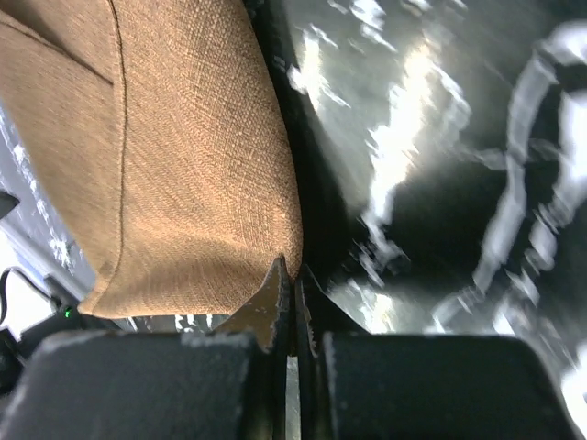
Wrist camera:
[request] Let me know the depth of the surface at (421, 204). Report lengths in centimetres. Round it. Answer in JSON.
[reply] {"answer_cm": 11}
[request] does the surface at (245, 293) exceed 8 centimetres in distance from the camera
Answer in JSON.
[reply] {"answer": true}
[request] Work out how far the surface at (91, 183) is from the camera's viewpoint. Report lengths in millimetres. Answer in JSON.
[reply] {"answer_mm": 221}
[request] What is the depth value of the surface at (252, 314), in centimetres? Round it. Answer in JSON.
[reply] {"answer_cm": 9}
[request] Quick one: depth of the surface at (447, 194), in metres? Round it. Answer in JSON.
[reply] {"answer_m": 0.10}
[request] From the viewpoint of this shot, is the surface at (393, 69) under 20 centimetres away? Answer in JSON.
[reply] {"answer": true}
